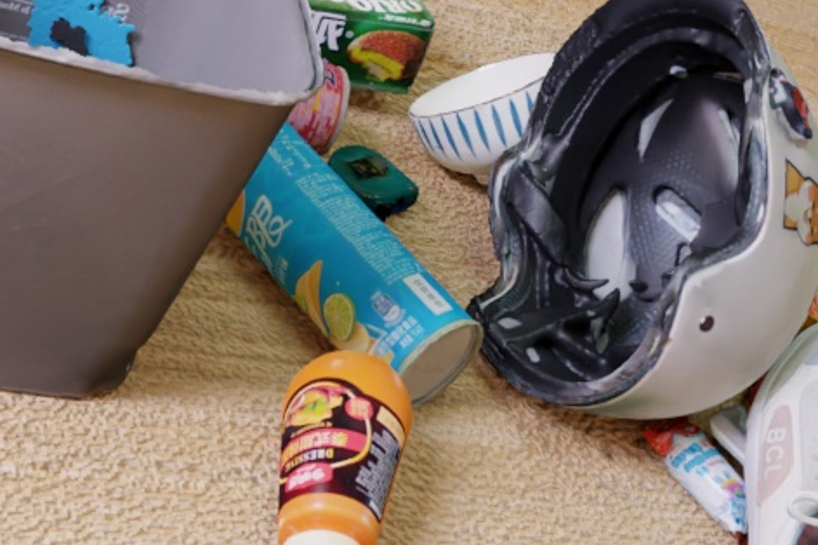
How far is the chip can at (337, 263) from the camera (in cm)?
91.5
